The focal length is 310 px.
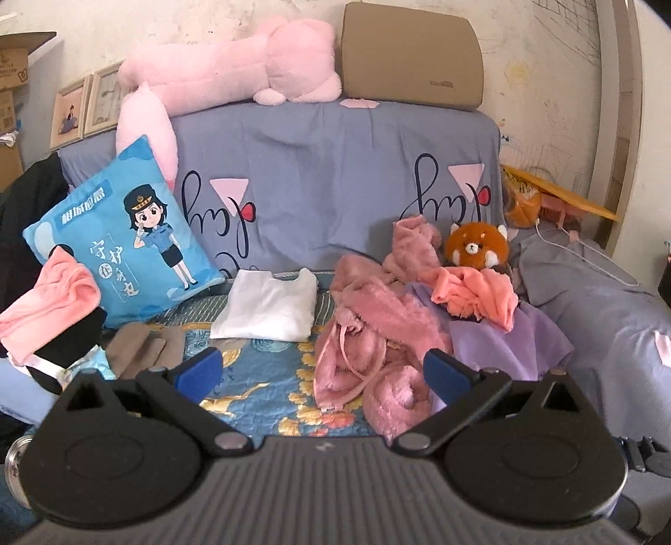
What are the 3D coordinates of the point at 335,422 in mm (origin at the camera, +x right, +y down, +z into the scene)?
(20, 229, 448)

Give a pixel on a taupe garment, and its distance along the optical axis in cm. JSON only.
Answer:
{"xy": [141, 348], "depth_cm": 54.9}

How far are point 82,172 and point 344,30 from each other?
34.21 inches

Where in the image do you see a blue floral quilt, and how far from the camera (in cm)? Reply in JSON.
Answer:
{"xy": [260, 389], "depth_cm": 50.8}

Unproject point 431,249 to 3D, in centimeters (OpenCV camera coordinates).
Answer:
(24.5, -5.7, 67.1)

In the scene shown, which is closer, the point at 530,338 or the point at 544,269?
the point at 530,338

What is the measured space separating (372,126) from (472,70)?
325mm

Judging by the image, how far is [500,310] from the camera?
0.48 m

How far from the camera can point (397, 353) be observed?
0.51m

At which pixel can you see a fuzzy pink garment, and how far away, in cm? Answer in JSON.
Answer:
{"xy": [377, 336], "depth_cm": 52.8}

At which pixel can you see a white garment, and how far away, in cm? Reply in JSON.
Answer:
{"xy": [269, 308], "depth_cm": 65.6}

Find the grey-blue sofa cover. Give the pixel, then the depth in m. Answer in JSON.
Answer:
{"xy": [327, 175], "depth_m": 0.716}

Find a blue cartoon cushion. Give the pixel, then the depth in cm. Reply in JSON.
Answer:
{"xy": [126, 242], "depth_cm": 60.4}

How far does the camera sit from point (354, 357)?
1.711 feet

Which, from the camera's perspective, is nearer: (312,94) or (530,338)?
(530,338)

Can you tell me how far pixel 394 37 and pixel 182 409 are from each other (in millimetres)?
857

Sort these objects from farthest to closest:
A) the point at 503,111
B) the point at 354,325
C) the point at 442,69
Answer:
the point at 503,111
the point at 442,69
the point at 354,325

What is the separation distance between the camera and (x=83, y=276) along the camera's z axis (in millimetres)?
527

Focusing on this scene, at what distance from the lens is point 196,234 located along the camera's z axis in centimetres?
78.2

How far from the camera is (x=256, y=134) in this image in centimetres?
69.4

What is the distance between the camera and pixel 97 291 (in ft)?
1.81

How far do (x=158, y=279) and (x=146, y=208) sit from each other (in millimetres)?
167

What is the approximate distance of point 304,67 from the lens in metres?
0.62
